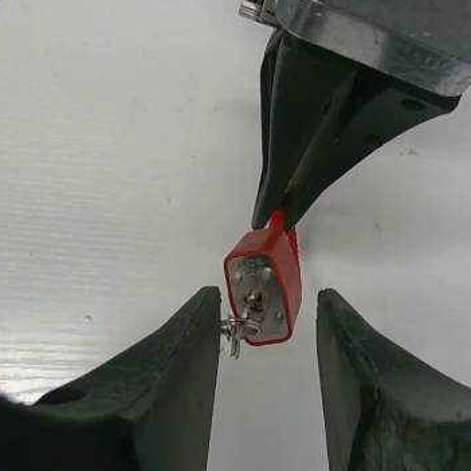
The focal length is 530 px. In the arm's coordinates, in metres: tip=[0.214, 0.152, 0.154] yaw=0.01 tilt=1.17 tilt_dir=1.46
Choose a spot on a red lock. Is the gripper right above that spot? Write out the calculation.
Red lock: at (260, 270)
Where the gripper would land: (248, 314)
Error right in the picture: about 0.003 m
Error up in the picture: about 0.014 m
Picture right, in the arm's axes = (cos(yaw), sin(yaw)) = (cos(0.01), sin(0.01)) = (1.000, 0.010)
Picture up, in the arm's axes = (-sin(yaw), cos(yaw)) = (-0.010, 1.000)
Move = error right * picture right + error up * picture up = 0.003 * (1.000, 0.010) + 0.014 * (-0.010, 1.000) = (0.003, 0.014) m
Goal = tip + move = (0.214, 0.152) + (0.003, 0.014) = (0.217, 0.166) m
Length of the move = sqrt(0.003^2 + 0.014^2) = 0.014 m
Lined up (within 0.02 m)? 0.014 < 0.02, so yes
